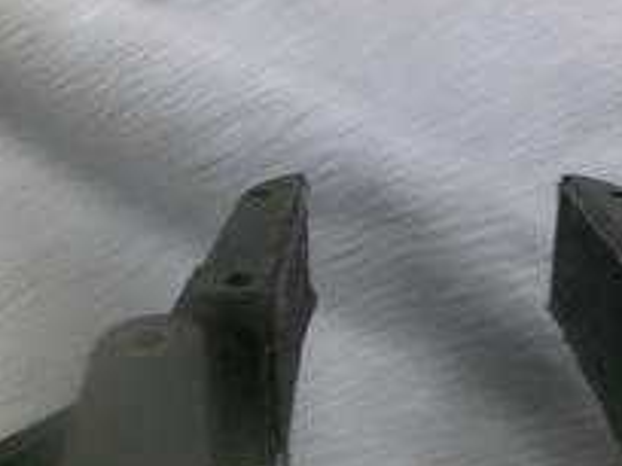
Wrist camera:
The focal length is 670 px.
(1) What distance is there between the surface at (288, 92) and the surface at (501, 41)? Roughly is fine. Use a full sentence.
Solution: Measured in 3D, the distance from the surface at (288, 92) to the surface at (501, 41) is 3 in.
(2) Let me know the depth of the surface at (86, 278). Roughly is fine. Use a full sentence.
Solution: From the viewpoint of this photo, the surface at (86, 278) is 8 in away.
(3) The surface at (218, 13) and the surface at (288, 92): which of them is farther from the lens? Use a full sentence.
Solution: Between the surface at (218, 13) and the surface at (288, 92), the more distant from the lens is the surface at (218, 13).
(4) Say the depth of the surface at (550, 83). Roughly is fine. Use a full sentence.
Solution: The surface at (550, 83) appears at a camera distance of 7 in.
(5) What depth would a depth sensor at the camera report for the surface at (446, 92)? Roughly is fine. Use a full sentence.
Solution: From the viewpoint of this photo, the surface at (446, 92) is 7 in away.
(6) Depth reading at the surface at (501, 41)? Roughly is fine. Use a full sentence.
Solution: The depth of the surface at (501, 41) is 8 in.
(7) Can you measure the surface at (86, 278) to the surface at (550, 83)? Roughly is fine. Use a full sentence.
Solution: The surface at (550, 83) lies at a distance from the surface at (86, 278) of about 6 in.
